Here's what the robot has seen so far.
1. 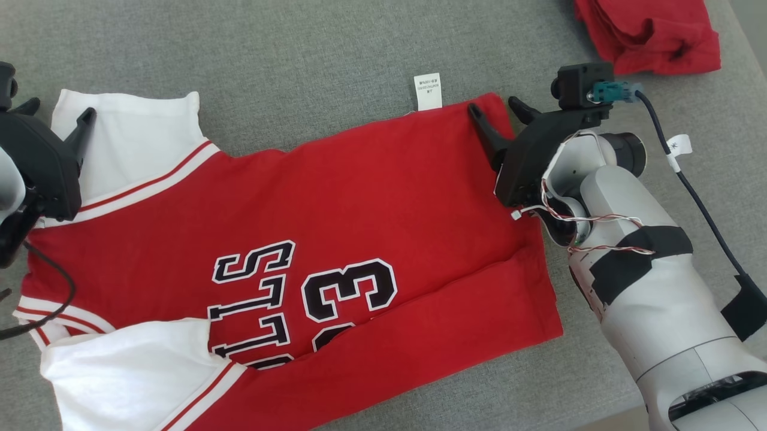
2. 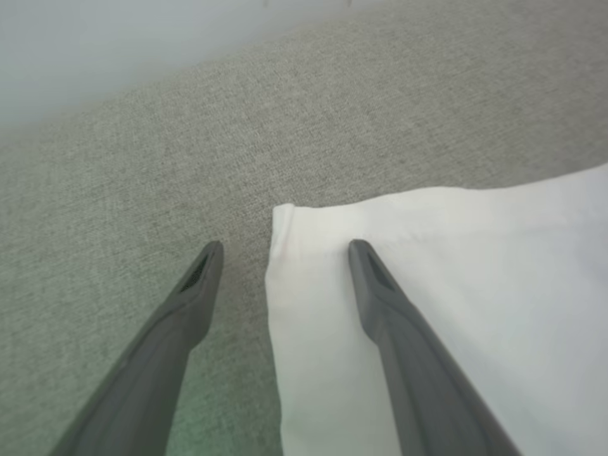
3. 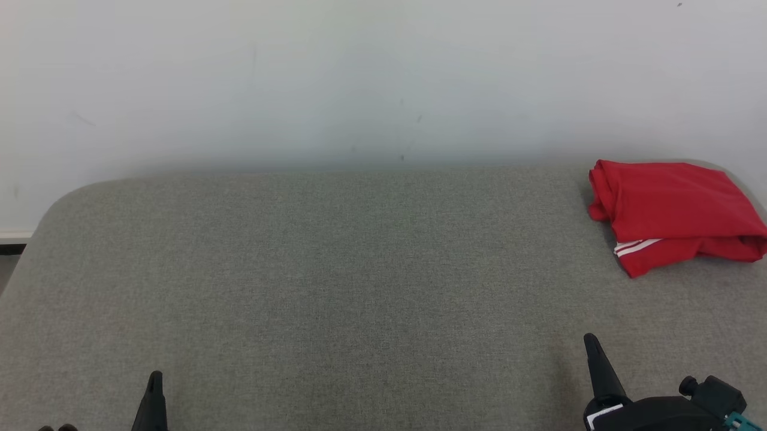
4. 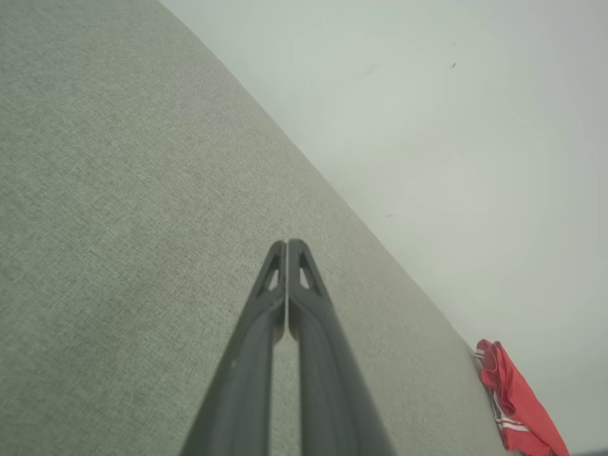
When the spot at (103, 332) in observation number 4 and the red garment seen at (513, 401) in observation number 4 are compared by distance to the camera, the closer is the spot at (103, 332) in observation number 4.
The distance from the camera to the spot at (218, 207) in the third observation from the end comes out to 12.6 centimeters.
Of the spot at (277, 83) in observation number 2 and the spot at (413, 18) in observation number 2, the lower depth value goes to the spot at (277, 83) in observation number 2.
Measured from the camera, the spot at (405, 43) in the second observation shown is 17.6 centimeters away.
